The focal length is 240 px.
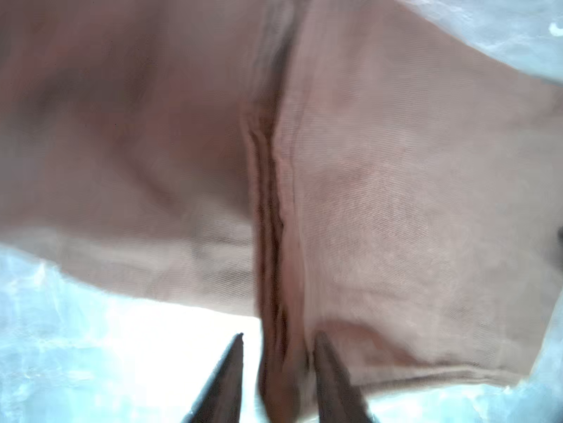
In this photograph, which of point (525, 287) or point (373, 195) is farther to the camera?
point (525, 287)

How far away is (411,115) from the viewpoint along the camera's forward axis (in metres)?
0.17

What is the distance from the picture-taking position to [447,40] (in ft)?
0.59

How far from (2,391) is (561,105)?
1.598 feet

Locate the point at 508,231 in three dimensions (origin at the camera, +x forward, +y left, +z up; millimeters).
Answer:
(199, -189, -16)

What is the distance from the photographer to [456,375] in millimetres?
220

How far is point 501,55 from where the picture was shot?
19.3 centimetres

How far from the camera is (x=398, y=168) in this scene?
0.17m

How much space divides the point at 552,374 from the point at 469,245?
8.52 inches

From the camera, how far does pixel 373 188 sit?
168 millimetres

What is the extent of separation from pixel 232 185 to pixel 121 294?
0.11 metres

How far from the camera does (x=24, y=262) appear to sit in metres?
0.16

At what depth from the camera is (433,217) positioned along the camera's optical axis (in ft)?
0.59

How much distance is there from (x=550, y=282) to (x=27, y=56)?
42.9cm

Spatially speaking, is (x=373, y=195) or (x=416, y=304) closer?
(x=373, y=195)

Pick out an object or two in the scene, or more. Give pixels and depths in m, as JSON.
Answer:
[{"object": "trousers", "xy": [400, 175], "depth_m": 0.172}]

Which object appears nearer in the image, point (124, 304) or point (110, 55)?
point (110, 55)

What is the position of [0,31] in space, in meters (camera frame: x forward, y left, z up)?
(0.132, 0.159, 0.095)
